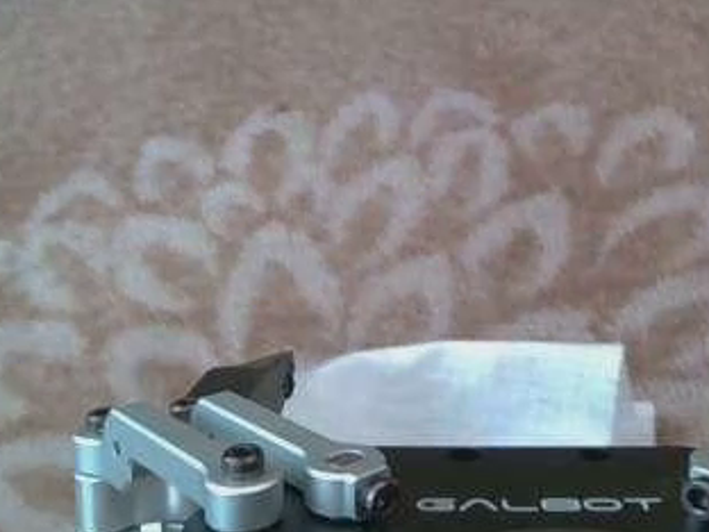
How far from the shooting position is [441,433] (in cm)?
22.3

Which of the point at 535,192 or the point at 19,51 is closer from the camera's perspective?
the point at 535,192

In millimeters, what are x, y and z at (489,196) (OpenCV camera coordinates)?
(52, -27, 337)

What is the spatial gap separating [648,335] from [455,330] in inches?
2.43

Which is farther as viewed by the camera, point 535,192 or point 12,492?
point 535,192

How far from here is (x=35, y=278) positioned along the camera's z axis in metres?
0.354

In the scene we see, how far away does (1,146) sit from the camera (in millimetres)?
430

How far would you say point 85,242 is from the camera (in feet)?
1.197

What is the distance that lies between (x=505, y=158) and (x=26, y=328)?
0.617 ft

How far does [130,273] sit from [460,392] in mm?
165

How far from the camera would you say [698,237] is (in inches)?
11.78

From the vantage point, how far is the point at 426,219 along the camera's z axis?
335mm

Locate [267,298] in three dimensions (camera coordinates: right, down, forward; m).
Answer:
(-0.030, 0.011, 0.321)

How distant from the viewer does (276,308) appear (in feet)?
1.038

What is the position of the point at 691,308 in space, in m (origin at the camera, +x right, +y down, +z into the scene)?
(0.108, 0.014, 0.278)

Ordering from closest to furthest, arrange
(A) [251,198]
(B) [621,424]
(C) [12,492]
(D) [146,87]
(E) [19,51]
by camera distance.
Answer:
(B) [621,424], (C) [12,492], (A) [251,198], (D) [146,87], (E) [19,51]

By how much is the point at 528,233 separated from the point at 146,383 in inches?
5.48

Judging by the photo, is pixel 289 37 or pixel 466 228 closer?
pixel 466 228

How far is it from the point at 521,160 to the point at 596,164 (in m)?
0.030

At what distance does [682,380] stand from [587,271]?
0.177 feet

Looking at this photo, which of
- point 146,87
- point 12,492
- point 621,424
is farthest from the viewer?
point 146,87

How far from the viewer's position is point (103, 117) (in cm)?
43.3

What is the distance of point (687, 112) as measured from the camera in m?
0.350
